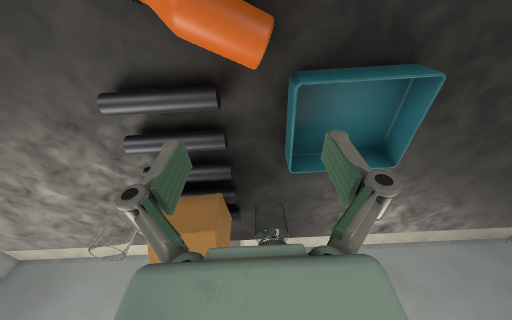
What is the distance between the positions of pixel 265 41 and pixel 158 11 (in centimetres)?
10.8

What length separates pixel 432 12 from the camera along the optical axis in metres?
0.22

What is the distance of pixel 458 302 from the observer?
6.004 ft

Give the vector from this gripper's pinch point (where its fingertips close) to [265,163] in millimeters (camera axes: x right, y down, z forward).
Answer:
(19, 15, 233)

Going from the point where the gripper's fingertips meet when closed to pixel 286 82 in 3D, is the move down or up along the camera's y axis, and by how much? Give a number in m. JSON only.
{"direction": "up", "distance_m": 0.103}

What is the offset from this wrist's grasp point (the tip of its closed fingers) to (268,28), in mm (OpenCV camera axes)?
(13, -124, 54)

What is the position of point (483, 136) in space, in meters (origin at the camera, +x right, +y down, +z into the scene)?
(0.407, -0.042, 0.339)

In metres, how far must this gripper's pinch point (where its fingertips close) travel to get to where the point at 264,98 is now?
0.17

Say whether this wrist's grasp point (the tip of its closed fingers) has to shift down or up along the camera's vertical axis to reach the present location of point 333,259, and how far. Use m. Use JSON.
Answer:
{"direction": "down", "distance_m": 0.036}

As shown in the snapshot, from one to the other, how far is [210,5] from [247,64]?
62 mm

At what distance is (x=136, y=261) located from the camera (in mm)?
2298

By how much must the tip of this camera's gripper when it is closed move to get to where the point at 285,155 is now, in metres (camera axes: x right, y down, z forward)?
(0.054, 0.000, 0.206)

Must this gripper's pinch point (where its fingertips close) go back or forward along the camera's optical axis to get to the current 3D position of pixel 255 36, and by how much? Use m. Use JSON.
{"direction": "forward", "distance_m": 0.053}

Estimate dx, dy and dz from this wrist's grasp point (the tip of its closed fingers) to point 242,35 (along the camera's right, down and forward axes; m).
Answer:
(-0.013, -0.116, 0.052)

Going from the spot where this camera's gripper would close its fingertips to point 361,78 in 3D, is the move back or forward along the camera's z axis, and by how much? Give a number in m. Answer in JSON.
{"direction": "forward", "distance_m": 0.087}

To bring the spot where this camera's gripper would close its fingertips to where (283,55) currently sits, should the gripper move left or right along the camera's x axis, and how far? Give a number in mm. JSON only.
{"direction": "right", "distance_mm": 37}

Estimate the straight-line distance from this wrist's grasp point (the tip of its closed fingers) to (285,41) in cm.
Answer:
18.0

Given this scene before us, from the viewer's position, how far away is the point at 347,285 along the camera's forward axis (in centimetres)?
4.7

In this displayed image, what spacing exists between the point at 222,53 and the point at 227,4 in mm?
43

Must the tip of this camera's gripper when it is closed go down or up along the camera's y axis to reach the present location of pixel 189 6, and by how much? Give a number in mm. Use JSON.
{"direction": "up", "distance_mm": 133}
